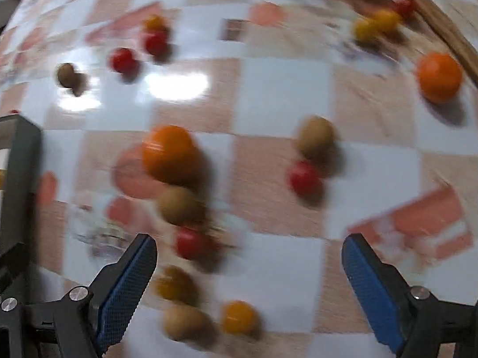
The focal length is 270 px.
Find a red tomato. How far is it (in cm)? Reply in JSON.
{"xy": [304, 180], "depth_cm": 15.5}
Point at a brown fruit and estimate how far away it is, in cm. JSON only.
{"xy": [180, 206], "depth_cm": 15.4}
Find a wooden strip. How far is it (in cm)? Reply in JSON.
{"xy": [442, 25], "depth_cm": 17.3}
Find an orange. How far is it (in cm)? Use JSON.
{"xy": [439, 75], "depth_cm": 14.6}
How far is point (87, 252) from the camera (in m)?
0.18
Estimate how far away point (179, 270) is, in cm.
15.3
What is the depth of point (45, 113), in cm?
21.5
